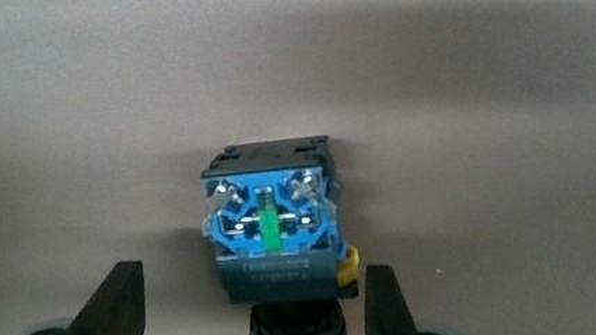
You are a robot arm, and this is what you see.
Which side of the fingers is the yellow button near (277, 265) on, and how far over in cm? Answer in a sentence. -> The left/right displacement of the yellow button near (277, 265) relative to the tool tip is 0.7 centimeters right.
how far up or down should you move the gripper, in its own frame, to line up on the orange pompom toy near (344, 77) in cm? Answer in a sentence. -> I can't see the orange pompom toy here.
